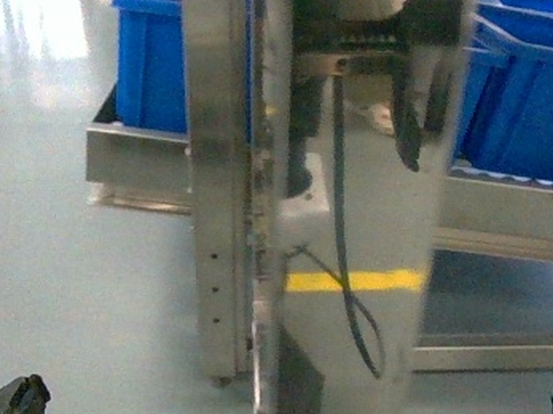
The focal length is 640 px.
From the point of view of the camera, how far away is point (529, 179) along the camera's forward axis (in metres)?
0.888

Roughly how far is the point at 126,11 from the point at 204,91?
0.168 metres

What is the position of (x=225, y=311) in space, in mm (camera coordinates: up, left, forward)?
(-136, 67, 819)

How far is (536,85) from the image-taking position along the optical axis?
836mm

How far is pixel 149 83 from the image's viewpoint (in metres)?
0.795

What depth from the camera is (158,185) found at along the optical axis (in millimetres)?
801

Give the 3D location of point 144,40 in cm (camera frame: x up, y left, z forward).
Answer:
(19.8, 15.9, 76.9)

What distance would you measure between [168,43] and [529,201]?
503 mm

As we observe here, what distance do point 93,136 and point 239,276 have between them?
0.249 m

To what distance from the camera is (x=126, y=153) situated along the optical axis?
30.63 inches

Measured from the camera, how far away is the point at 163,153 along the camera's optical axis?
781 mm

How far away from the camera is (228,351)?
0.857 meters

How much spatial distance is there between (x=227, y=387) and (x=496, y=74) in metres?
0.557

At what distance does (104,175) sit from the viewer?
79.0 centimetres

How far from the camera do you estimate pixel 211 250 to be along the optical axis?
77.8cm

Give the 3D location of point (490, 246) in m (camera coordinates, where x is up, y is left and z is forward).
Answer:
(-0.054, -0.287, 0.881)
